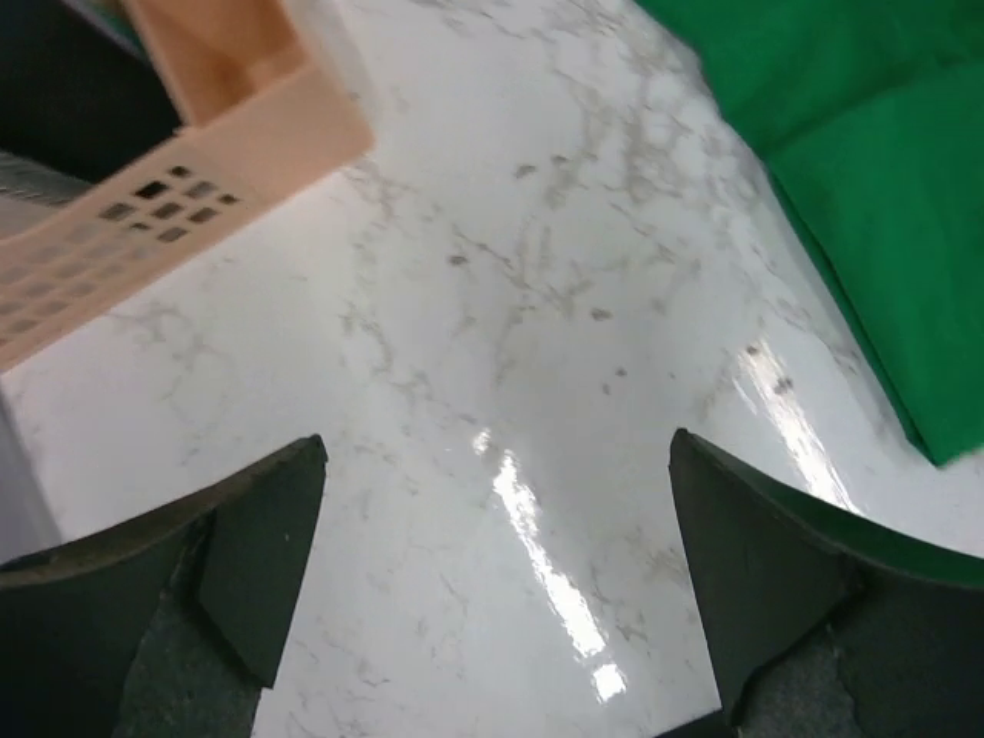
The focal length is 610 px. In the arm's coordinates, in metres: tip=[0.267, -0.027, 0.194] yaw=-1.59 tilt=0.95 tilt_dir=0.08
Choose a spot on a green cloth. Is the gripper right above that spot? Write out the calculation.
Green cloth: pixel (855, 96)
Spot straight below the gripper: (543, 427)
Error right in the picture ~ 0.161 m
Error up in the picture ~ 0.168 m
Picture right, in the arm's axes = (cos(yaw), sin(yaw)) = (cos(-1.59), sin(-1.59)) = (-0.019, -1.000)
Picture up, in the arm's axes = (-sin(yaw), cos(yaw)) = (1.000, -0.019)
Move = error right * picture right + error up * picture up = 0.161 * (-0.019, -1.000) + 0.168 * (1.000, -0.019) = (0.165, -0.164) m
Goal = tip + move = (0.267, -0.027) + (0.165, -0.164) = (0.432, -0.191) m
Length of the move = sqrt(0.165**2 + (-0.164)**2) = 0.233 m
Lined up (within 0.02 m)? 0.233 >= 0.02, so no
